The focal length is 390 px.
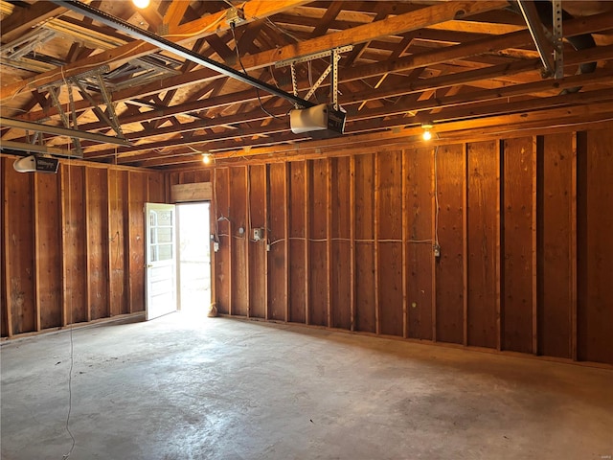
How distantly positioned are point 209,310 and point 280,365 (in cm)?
302

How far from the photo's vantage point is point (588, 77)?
3.18 m

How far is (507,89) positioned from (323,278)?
12.3 feet

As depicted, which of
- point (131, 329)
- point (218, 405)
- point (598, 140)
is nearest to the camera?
point (218, 405)

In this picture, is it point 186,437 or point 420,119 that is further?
point 420,119

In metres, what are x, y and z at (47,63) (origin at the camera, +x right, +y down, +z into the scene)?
(-2.23, -1.43, 3.39)

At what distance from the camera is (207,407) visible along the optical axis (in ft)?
11.6

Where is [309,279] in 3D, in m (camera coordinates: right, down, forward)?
(0.05, 0.80, 6.39)

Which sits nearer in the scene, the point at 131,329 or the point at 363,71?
the point at 363,71

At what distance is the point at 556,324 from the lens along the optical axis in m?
4.65

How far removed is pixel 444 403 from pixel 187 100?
451 centimetres

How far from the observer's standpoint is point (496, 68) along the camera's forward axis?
3.09 meters

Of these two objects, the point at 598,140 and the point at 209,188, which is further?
the point at 209,188

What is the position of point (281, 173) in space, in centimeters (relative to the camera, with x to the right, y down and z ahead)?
(-42, -94, 660)

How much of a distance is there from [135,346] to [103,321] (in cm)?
198

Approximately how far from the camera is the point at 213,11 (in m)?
3.20

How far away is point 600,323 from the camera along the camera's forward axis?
4434mm

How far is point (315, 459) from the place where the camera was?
272 centimetres

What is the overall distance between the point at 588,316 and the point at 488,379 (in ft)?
4.94

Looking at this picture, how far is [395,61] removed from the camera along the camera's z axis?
301cm

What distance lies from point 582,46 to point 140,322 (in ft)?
22.8

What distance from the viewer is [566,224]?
4594 millimetres

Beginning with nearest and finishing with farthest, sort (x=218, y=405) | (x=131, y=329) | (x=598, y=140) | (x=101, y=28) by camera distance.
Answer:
(x=101, y=28) < (x=218, y=405) < (x=598, y=140) < (x=131, y=329)
